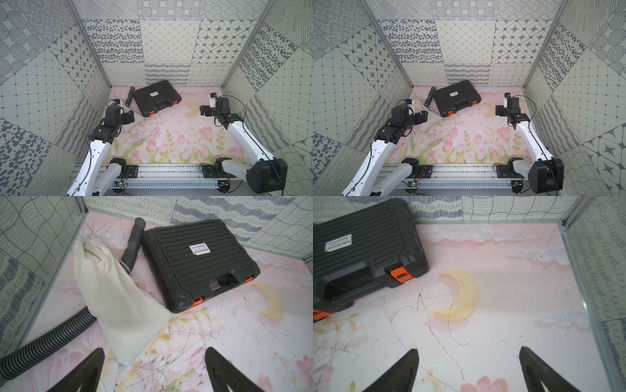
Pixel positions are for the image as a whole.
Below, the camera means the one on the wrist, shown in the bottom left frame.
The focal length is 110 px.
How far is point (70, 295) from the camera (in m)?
0.320
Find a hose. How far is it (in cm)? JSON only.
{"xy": [50, 338], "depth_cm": 24.0}
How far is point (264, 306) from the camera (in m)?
0.429
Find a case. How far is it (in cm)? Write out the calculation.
Pixel: (194, 264)
Endpoints: (184, 224), (216, 295)
Apparent size = √((216 - 184)² + (295 - 224)²) = 78 px
True size ≈ 26.7 cm
Depth = focal length · true size / apparent size = 110 · 26.7 / 78 = 37.7 cm
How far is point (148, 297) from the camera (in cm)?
26.7
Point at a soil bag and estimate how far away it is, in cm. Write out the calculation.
Pixel: (108, 291)
Endpoints: (73, 269), (148, 344)
Apparent size = √((148 - 73)² + (344 - 269)²) = 106 px
True size ≈ 23.7 cm
Depth = focal length · true size / apparent size = 110 · 23.7 / 106 = 24.6 cm
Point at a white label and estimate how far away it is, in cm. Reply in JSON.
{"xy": [200, 249], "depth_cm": 37.5}
